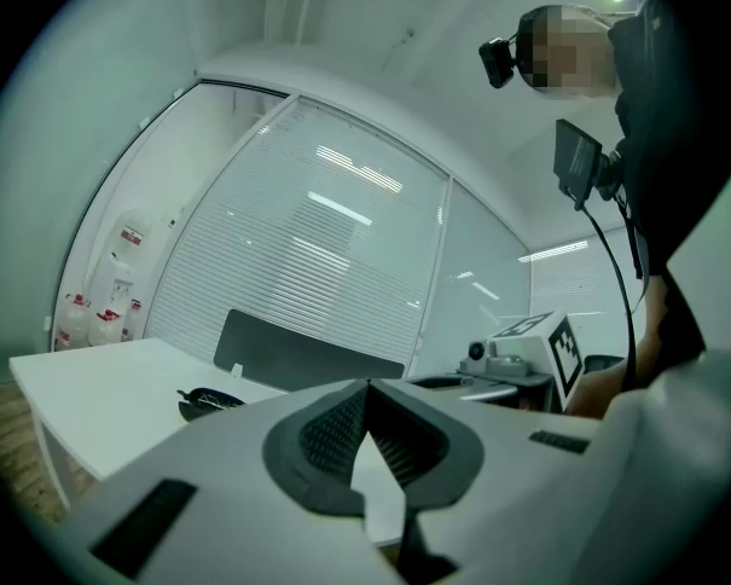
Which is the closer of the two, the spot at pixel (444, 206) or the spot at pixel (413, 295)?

spot at pixel (413, 295)

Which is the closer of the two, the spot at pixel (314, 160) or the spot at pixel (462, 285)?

spot at pixel (314, 160)

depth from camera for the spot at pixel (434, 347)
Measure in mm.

916

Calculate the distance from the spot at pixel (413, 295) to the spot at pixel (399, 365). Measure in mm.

349

